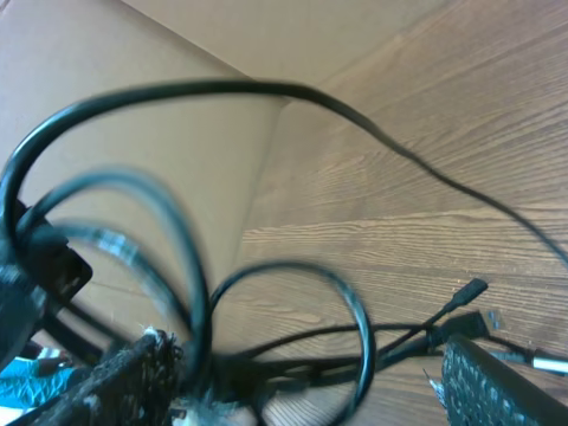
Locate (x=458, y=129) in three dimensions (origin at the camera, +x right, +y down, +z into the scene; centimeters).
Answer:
(23.0, -11.0, 48.8)

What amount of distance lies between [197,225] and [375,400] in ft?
2.223

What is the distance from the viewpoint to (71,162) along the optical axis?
2.966 feet

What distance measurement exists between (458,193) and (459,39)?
25.7 centimetres

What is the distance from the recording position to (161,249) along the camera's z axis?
3.130ft

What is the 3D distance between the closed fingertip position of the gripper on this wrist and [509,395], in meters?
0.045

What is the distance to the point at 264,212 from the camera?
96.6 centimetres

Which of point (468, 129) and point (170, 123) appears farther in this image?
point (170, 123)

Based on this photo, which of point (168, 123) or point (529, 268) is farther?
point (168, 123)

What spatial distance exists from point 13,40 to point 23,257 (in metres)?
0.996

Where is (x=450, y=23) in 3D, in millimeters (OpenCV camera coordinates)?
(262, -299, 580)

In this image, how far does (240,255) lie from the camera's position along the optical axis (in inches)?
39.47

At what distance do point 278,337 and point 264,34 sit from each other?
2.088ft

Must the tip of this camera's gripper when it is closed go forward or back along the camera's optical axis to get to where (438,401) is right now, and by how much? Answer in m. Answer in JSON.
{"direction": "forward", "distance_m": 0.287}

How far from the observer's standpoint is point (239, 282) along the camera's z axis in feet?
3.108

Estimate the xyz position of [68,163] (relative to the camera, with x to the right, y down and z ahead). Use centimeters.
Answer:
(-48.3, -11.1, 90.0)

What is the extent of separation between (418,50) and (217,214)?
637 millimetres

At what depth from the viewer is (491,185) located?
1.359 ft

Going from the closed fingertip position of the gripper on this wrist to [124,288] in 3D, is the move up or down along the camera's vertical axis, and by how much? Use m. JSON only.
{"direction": "down", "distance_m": 0.140}

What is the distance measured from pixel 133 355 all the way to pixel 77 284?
0.150m

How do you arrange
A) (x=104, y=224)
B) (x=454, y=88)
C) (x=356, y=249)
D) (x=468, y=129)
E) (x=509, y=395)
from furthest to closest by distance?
(x=104, y=224)
(x=356, y=249)
(x=454, y=88)
(x=468, y=129)
(x=509, y=395)

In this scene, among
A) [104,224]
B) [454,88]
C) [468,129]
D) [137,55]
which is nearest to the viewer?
[468,129]

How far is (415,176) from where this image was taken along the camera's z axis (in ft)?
1.730

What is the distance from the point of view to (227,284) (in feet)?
3.325

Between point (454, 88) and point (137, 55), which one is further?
point (137, 55)

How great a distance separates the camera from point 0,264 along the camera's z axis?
0.417 feet

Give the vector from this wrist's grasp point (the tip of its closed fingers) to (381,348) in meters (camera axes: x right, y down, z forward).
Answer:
(0.115, 0.136, 0.379)
